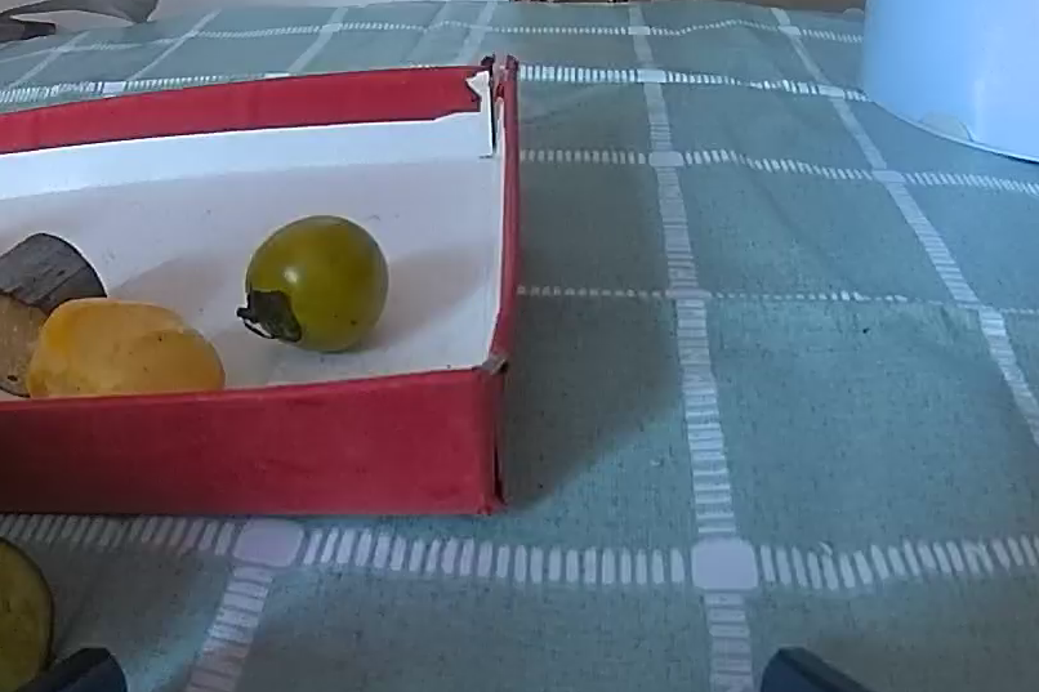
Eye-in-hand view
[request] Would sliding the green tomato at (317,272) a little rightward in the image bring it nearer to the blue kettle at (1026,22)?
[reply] yes
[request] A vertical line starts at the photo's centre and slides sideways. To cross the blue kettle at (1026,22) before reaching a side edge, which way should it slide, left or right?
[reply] right
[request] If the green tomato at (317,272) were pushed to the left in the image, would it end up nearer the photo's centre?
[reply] no
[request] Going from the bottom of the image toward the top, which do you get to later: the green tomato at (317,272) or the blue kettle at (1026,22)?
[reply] the blue kettle
